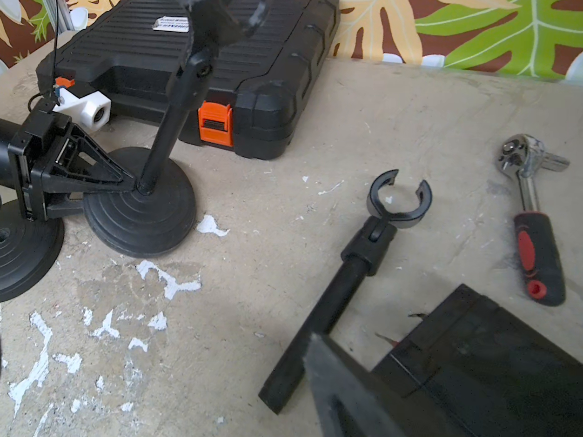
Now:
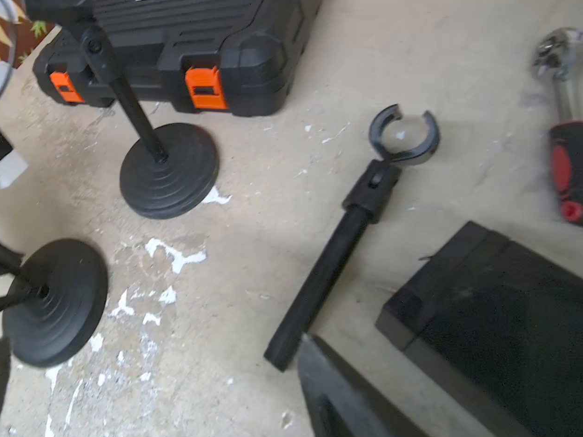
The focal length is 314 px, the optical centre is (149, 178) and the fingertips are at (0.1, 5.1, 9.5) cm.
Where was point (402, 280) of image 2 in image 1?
[395, 333]
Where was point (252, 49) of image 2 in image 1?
[268, 95]
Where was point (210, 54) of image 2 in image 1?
[226, 91]
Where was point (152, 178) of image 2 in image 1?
[151, 198]
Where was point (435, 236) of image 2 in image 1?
[421, 296]
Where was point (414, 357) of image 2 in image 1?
[416, 406]
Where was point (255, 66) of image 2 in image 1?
[269, 111]
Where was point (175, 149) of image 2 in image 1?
[177, 175]
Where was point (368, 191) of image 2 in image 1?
[368, 244]
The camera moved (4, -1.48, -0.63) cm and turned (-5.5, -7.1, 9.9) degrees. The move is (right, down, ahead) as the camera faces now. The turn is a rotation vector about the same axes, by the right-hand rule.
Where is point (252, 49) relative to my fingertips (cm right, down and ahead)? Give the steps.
Same point in image 1: (268, 95)
Lens distortion: small
With the camera's turn undone = (268, 95) rotated by (5.5, 7.1, -9.9) degrees = (299, 31)
Parallax in x = 299 − 252 = 47 px
Pixels from centre = 299 − 149 = 150 px
Depth = (focal length × move right − pixels from centre × move ahead) ÷ parallax = (314 × 4 − 150 × (-0.63)) ÷ 47 = (1256 − (-94.5)) ÷ 47 = 1350.5 ÷ 47 = 28.7 cm
Right of the camera ≈ 9.4 cm
Down from the camera ≈ -11.1 cm
Offset = (right, down, depth) − fingertips = (9.4, -11.1, 28.7) − (0.1, 5.1, 9.5) = (9.3, -16.2, 19.2) cm
Between the fingers? no
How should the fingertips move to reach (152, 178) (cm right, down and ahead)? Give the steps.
Same point in image 1: (151, 198)
Lens distortion: small
With the camera's turn undone = (151, 198) rotated by (5.5, 7.1, -9.9) degrees = (191, 164)
Parallax in x = 191 − 152 = 39 px
Pixels from centre = 191 − 149 = 42 px
Depth = (focal length × move right − pixels from centre × move ahead) ÷ parallax = (314 × 4 − 42 × (-0.63)) ÷ 39 = (1256 − (-26.46)) ÷ 39 = 1282.46 ÷ 39 = 32.9 cm
Right of the camera = (x − centre x) × depth ÷ focal length = (152 − 149) × 32.9 ÷ 314 = 0.3 cm
Down from the camera = (y − centre y) × depth ÷ focal length = (178 − 178) × 32.9 ÷ 314 = 0.0 cm
Offset = (right, down, depth) − fingertips = (0.3, 0.0, 32.9) − (0.1, 5.1, 9.5) = (0.2, -5.1, 23.4) cm
Between the fingers? no
